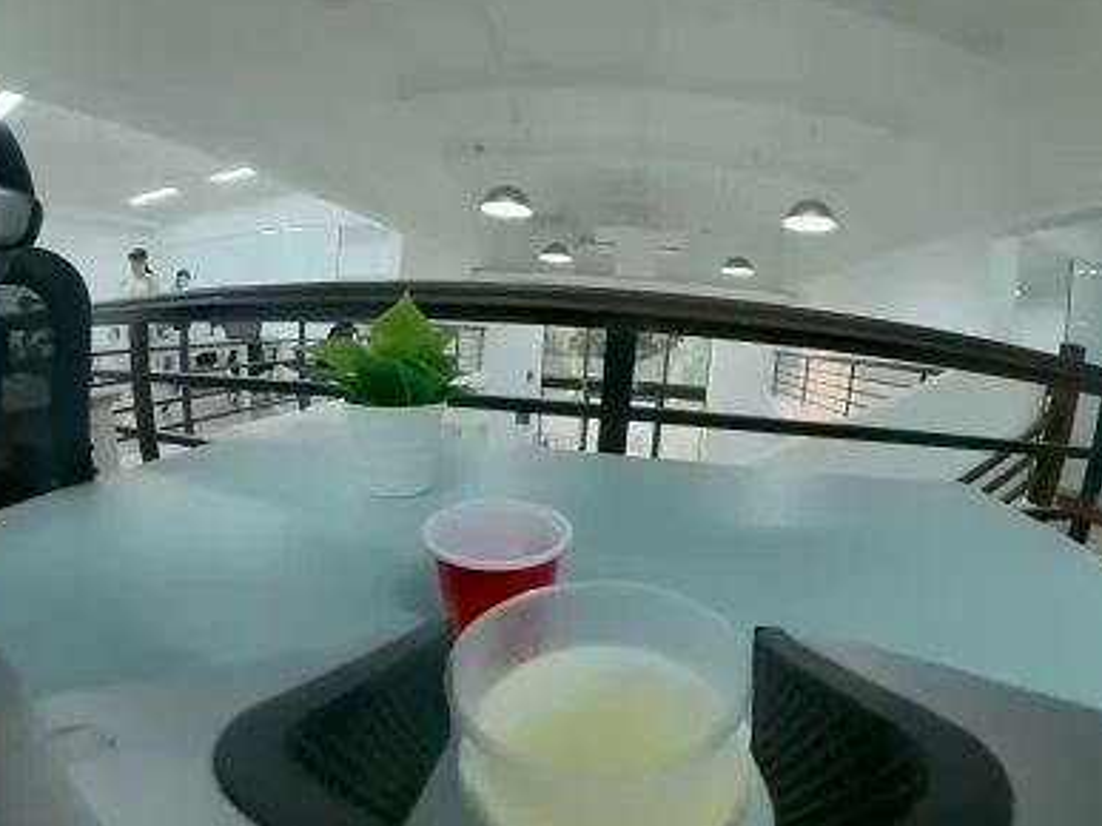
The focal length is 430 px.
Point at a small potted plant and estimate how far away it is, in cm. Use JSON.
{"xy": [391, 380], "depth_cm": 40.3}
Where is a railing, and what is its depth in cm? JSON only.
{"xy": [613, 309], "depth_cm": 79.5}
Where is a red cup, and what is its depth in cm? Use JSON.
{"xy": [494, 548], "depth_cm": 23.6}
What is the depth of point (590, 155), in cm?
502.6
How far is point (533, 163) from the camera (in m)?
5.054
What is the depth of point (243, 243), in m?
5.101
